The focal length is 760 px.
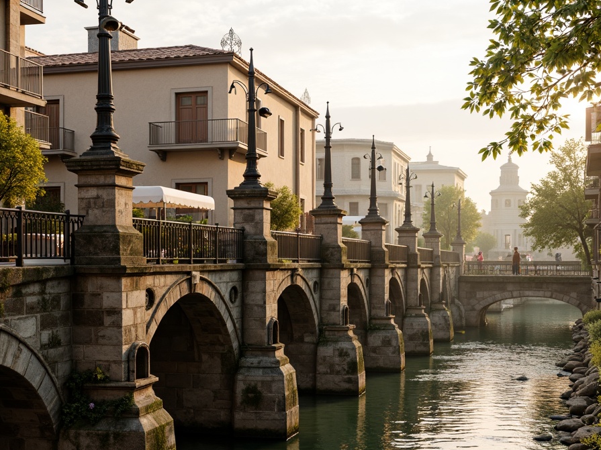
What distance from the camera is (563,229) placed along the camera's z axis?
54.6m

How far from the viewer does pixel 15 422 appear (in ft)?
42.0

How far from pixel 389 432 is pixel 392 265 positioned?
1386cm

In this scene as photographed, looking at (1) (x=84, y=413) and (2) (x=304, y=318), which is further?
(2) (x=304, y=318)

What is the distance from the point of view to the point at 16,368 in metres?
11.6

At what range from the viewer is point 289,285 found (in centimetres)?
2233

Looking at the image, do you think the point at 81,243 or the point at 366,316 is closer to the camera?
the point at 81,243

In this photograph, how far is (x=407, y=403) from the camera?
25.4 meters

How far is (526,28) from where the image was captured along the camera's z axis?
26.8ft

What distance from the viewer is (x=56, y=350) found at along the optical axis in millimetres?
12616

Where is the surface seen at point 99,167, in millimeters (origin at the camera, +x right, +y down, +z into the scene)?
(-3372, -968, 12870)

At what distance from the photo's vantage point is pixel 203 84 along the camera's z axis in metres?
29.4

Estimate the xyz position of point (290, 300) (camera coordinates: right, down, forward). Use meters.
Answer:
(-0.33, 2.44, 24.54)

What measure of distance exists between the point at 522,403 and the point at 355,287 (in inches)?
312

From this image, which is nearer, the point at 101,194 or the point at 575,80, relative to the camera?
the point at 575,80

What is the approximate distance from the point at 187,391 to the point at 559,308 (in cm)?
6494

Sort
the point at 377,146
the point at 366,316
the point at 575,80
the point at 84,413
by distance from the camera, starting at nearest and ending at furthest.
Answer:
the point at 575,80
the point at 84,413
the point at 366,316
the point at 377,146

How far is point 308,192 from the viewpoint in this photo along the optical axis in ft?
128

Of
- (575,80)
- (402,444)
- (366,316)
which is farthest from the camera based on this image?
(366,316)

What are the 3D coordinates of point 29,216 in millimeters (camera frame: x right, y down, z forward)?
(-4239, -134, 11973)

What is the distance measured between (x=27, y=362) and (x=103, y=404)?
167 cm

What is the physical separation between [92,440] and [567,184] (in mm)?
48585

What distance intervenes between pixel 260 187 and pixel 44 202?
12428mm
